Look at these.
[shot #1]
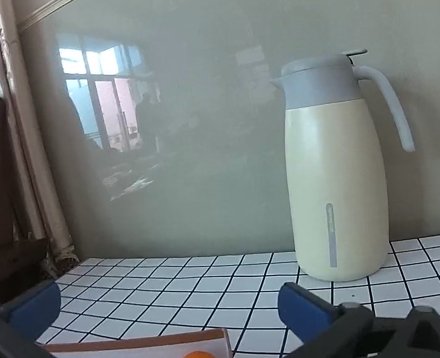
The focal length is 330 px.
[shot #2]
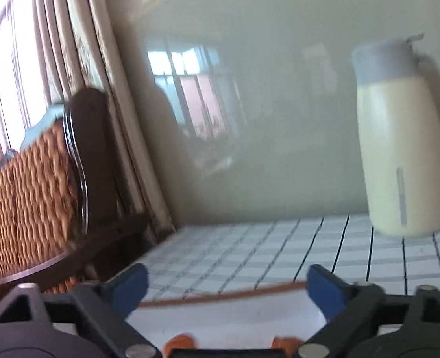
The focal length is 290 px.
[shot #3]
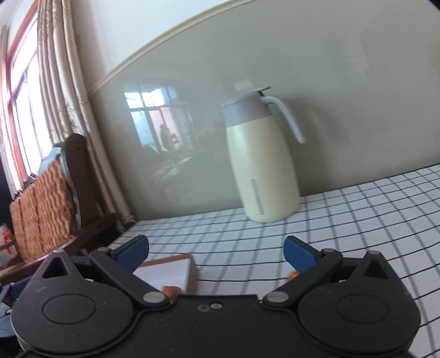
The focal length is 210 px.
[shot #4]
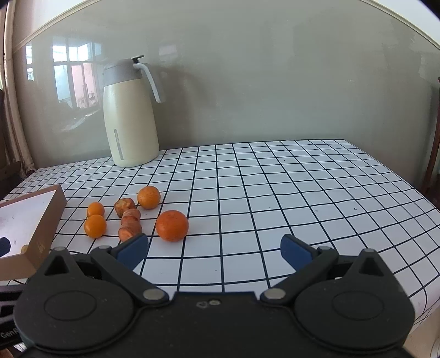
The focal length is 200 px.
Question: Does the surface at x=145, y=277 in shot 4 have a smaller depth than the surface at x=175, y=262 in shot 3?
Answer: yes

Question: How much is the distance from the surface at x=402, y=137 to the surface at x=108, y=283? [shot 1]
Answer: 478 millimeters

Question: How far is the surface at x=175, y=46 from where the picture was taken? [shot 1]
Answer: 537 millimeters

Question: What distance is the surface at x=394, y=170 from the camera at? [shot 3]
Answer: 410 millimeters

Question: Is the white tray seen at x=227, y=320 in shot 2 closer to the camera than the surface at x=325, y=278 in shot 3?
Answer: no

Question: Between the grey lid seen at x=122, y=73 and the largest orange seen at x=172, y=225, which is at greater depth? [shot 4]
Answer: the grey lid

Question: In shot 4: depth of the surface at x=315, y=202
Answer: 302 millimeters

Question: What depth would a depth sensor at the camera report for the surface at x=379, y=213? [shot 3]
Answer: 301 millimeters

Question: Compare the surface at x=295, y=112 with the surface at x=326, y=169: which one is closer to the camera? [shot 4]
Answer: the surface at x=326, y=169

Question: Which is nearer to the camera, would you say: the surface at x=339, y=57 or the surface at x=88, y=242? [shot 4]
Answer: the surface at x=88, y=242

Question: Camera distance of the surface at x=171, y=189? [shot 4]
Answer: 373 millimeters

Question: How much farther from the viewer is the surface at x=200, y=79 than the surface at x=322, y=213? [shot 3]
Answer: 141 millimeters

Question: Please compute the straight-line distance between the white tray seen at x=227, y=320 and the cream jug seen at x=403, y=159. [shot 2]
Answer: 284 millimeters

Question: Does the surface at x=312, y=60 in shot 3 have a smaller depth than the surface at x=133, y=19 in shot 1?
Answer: yes

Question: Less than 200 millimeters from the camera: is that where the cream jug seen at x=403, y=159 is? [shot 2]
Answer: no

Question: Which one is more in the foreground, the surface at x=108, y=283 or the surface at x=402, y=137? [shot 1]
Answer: the surface at x=402, y=137

